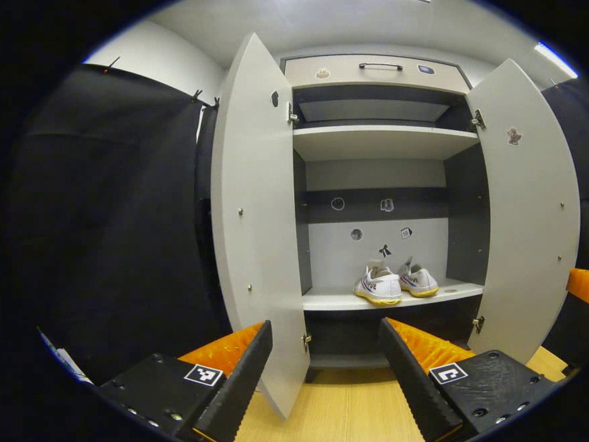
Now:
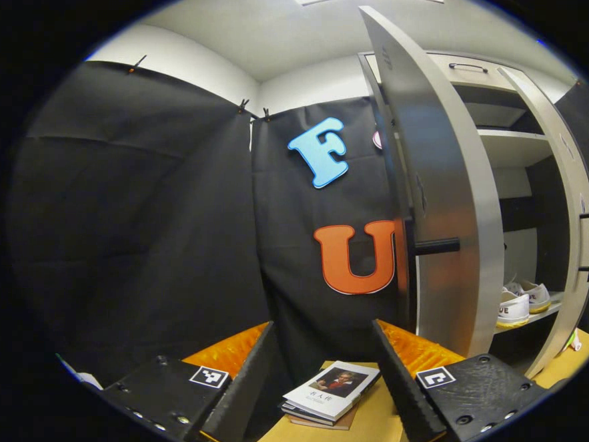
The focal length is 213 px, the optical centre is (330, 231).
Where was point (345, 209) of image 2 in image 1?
hidden
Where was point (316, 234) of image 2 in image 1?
hidden
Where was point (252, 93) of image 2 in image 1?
[213, 80]
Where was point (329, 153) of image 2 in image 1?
hidden
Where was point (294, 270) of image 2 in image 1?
hidden
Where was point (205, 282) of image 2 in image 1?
[151, 252]
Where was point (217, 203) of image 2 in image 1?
[163, 184]
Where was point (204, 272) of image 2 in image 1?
[150, 243]
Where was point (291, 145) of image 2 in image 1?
hidden
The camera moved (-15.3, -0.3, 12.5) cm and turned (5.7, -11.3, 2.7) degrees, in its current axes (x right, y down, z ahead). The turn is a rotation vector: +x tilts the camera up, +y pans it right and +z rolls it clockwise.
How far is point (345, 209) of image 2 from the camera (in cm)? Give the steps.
Same point in image 1: hidden, so can't triangulate
Estimated depth: about 90.7 cm
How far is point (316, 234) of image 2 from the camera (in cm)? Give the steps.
Same point in image 1: hidden, so can't triangulate
Estimated depth: about 90.8 cm
